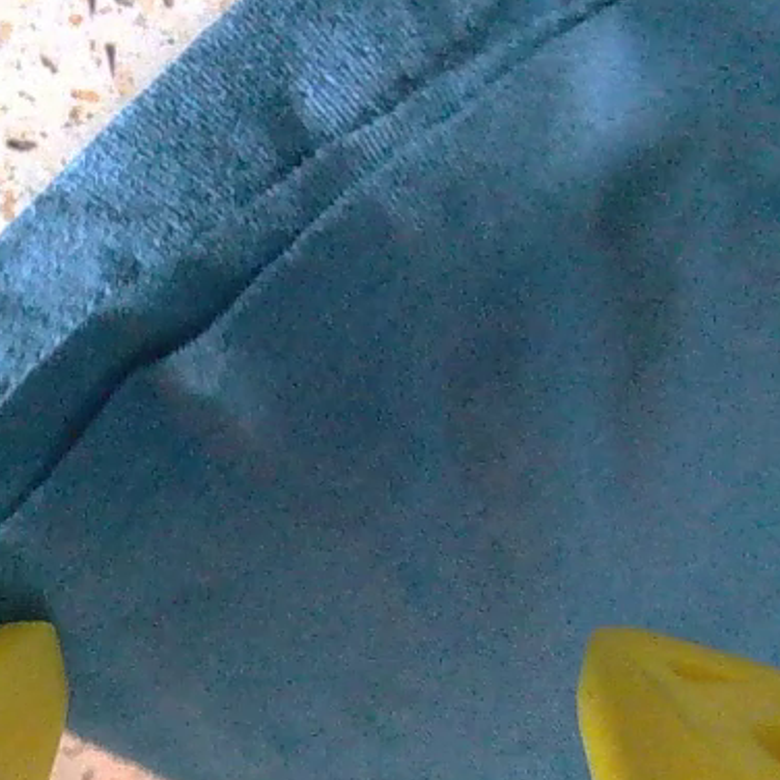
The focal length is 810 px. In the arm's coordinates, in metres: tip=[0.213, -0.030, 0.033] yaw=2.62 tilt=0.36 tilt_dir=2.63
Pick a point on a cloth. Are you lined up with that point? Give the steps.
Cloth: pixel (505, 303)
Spot straight below the gripper: (271, 564)
Gap right in the picture ≈ 0.034 m
Gap up in the picture ≈ 0.032 m
Picture right, in the arm's axes = (cos(yaw), sin(yaw)) = (cos(2.62), sin(2.62)) = (-0.867, 0.498)
Picture up, in the arm's axes = (-sin(yaw), cos(yaw)) = (-0.498, -0.867)
Move = gap right * picture right + gap up * picture up = 0.034 * (-0.867, 0.498) + 0.032 * (-0.498, -0.867) = (-0.045, -0.011) m
Goal = tip + move = (0.213, -0.030) + (-0.045, -0.011) = (0.168, -0.041) m
Length of the move = sqrt((-0.045)^2 + (-0.011)^2) = 0.046 m
Lined up (within 0.02 m)? 0.046 >= 0.02, so no
